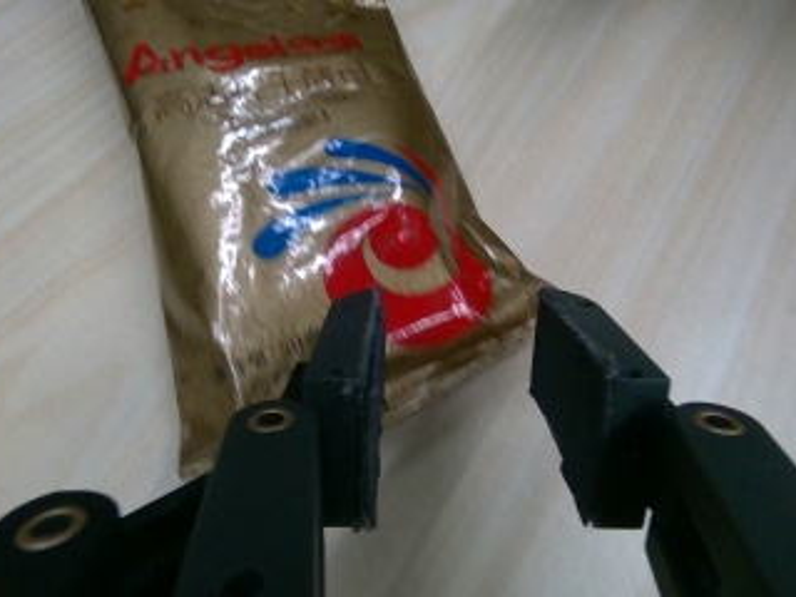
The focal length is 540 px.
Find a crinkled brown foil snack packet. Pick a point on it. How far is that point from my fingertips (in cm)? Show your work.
Where the fingertips would meet: pixel (459, 334), depth ~ 11.4 cm
Crinkled brown foil snack packet: pixel (312, 207), depth ~ 13.3 cm
Ahead = object depth - fingertip depth = 13.3 - 11.4 = 1.9 cm
Right of the fingertips ~ -3.4 cm
Down from the fingertips ~ -3.0 cm
Total distance = sqrt(ahead**2 + right**2 + down**2) = sqrt(1.9**2 + (-3.4)**2 + (-3.0)**2) = 4.9 cm
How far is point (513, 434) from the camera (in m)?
0.135
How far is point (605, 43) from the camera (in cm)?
20.0
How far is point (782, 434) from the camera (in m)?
0.139
